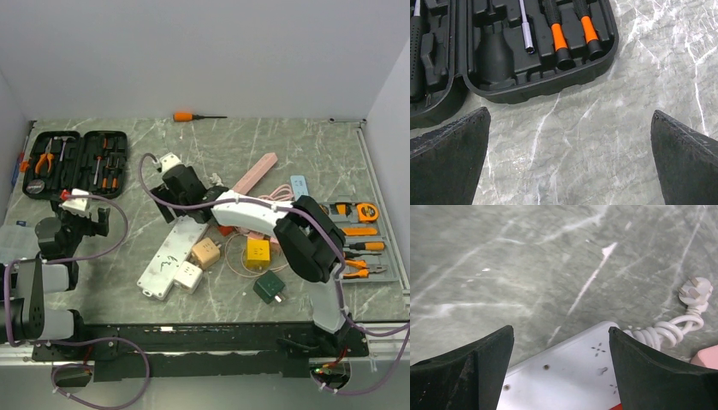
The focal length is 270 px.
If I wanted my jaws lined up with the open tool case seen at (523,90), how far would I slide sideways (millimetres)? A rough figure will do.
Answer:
left: 43
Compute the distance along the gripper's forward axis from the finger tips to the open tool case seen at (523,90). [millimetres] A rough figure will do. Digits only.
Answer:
58
